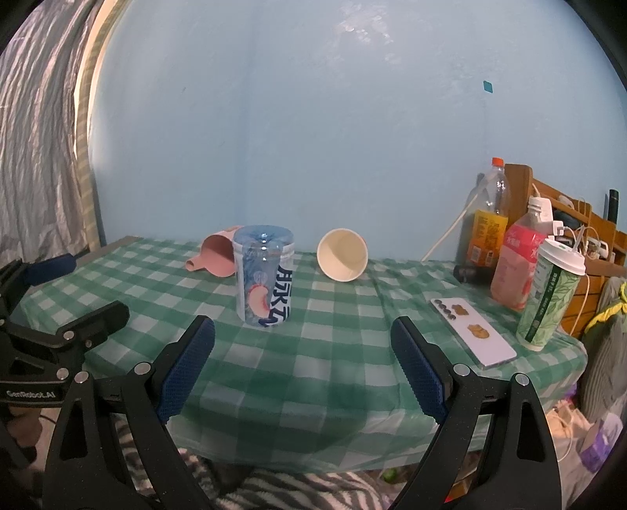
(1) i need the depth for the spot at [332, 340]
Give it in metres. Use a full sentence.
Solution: The spot at [332, 340] lies at roughly 0.256 m from the camera.
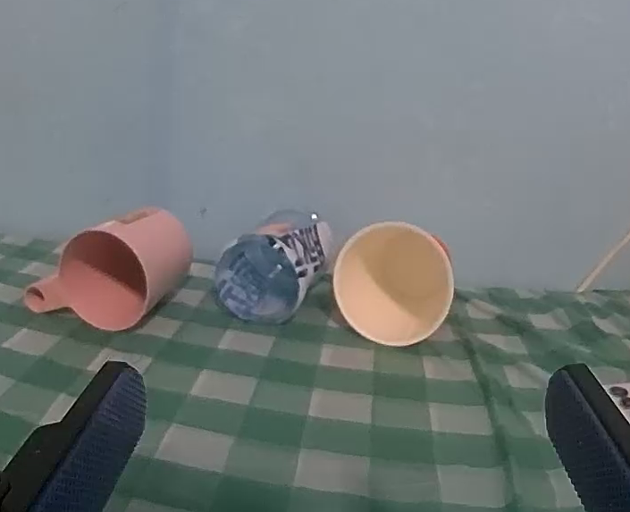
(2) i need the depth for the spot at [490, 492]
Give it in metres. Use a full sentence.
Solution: The spot at [490, 492] lies at roughly 0.241 m from the camera.
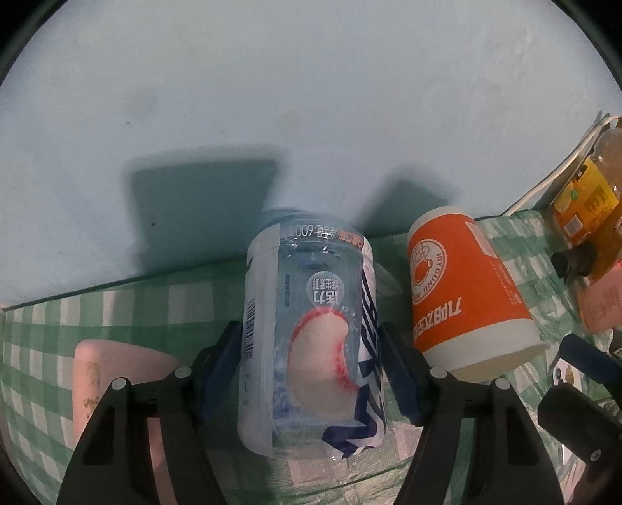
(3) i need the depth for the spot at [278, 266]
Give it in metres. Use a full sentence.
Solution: The spot at [278, 266] lies at roughly 0.102 m from the camera.
